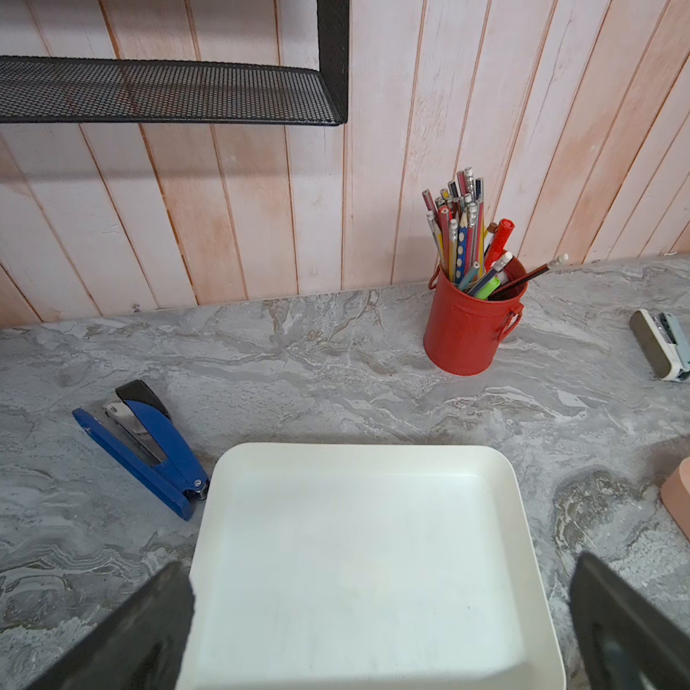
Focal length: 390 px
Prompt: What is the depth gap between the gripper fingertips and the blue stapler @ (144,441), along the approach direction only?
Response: 0.222 m.

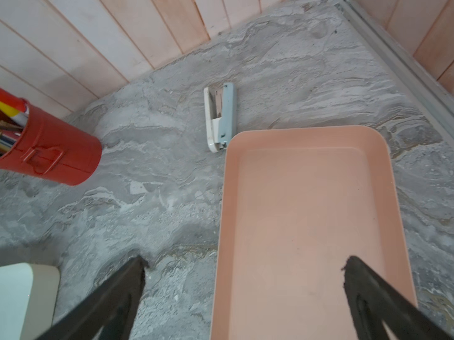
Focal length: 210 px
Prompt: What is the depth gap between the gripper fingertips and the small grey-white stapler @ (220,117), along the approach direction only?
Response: 0.240 m.

